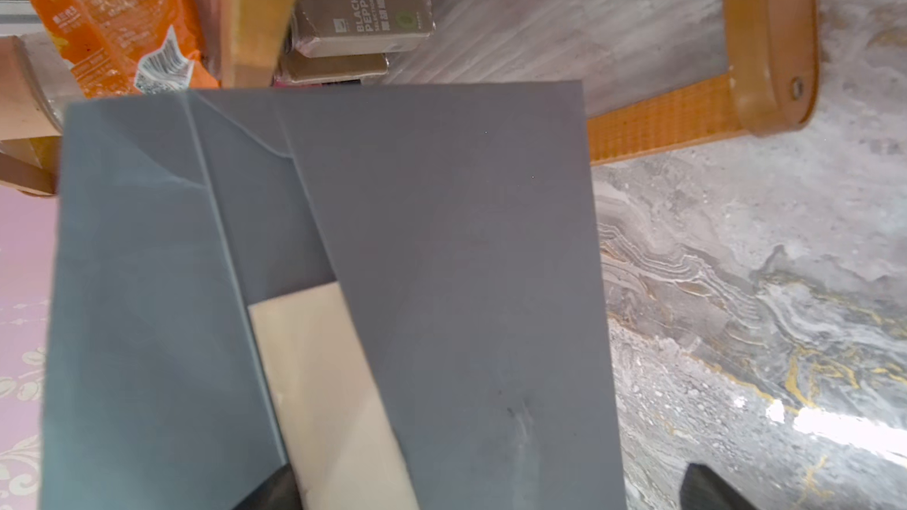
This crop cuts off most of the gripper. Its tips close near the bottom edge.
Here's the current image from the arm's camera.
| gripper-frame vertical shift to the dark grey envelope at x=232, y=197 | Up 2.5 inches |
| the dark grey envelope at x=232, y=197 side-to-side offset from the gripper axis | Left 2.3 inches |
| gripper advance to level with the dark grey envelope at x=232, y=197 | 0.8 inches |
